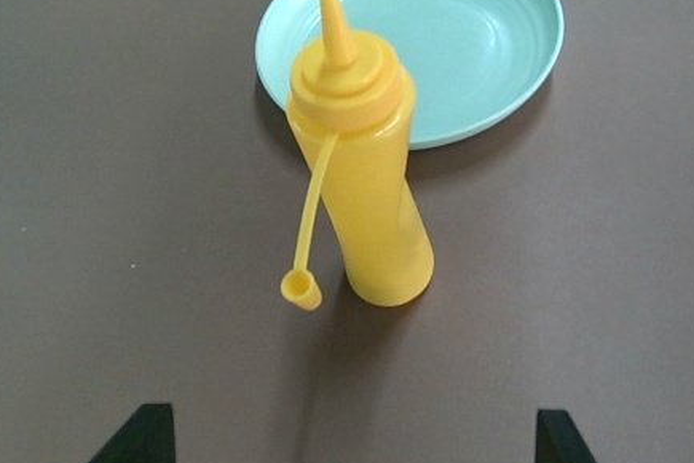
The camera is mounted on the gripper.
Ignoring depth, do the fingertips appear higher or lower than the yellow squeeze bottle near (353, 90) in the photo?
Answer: In the photo, the fingertips appear lower than the yellow squeeze bottle near (353, 90).
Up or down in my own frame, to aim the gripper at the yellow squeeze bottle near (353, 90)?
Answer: Shift up.
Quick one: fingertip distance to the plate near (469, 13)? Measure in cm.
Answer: About 32.8 centimetres from the plate near (469, 13).
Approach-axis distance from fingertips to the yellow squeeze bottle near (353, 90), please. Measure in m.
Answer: Looks like 0.046 metres.
